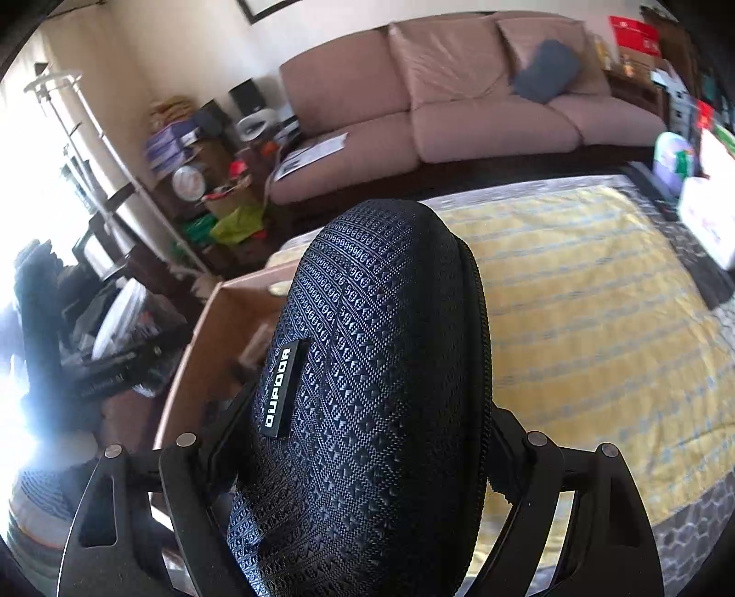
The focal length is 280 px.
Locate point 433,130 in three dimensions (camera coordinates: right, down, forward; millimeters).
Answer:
(254, -606, 825)

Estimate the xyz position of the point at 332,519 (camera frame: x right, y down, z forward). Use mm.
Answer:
(-6, 47, 49)

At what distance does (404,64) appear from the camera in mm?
969

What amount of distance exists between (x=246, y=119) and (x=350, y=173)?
0.579m

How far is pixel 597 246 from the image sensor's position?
0.978 feet

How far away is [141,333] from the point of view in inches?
6.74

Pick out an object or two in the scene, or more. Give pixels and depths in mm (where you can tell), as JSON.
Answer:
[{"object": "bench", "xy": [597, 322], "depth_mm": 243}, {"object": "black zippered case", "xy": [368, 391], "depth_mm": 62}, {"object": "brown cardboard box", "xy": [198, 340]}]

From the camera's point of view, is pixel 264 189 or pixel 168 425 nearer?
pixel 168 425

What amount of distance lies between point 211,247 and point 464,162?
1.345m

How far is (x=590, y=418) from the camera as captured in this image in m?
0.190

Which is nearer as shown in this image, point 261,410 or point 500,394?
point 261,410

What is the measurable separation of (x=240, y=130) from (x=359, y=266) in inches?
52.47

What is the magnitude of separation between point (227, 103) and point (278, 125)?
0.656 metres

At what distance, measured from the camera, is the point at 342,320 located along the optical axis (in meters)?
0.077

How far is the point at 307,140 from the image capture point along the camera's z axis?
1.275 metres

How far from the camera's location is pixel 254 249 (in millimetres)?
1342

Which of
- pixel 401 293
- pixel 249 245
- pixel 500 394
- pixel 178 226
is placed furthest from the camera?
pixel 249 245

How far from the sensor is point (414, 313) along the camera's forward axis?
70 mm
